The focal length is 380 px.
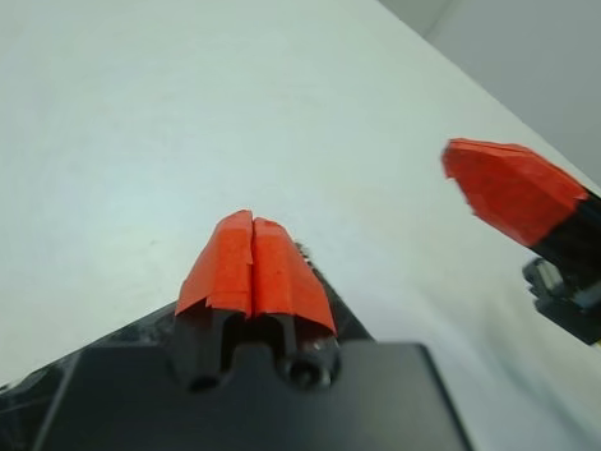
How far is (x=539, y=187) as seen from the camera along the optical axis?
19.1cm

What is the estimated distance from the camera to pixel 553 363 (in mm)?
282

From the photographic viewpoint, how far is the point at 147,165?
0.664 ft

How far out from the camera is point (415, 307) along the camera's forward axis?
242mm

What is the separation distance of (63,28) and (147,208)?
164mm

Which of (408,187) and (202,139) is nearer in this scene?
(202,139)

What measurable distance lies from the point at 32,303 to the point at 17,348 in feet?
0.06

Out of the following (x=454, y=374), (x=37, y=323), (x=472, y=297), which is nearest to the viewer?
(x=37, y=323)

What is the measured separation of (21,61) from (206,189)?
0.417 feet

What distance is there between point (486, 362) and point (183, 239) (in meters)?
0.20

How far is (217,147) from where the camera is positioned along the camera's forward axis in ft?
0.81

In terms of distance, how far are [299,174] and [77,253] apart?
0.542 ft

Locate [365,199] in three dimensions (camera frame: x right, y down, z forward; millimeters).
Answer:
(48, -19, 302)

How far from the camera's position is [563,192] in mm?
191

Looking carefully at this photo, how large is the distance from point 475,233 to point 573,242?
0.17 metres

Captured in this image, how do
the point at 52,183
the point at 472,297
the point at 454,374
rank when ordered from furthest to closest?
the point at 472,297 → the point at 454,374 → the point at 52,183

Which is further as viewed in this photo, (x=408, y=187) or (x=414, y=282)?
(x=408, y=187)

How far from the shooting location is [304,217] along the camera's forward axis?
9.65 inches

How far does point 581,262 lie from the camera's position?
0.649 feet

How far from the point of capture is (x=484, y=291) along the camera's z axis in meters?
0.30

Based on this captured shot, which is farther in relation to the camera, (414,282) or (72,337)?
(414,282)

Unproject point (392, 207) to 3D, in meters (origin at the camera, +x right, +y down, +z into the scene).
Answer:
(0.071, -0.013, 0.315)

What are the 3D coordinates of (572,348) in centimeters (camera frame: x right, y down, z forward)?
(20.7, 9.5, 31.2)
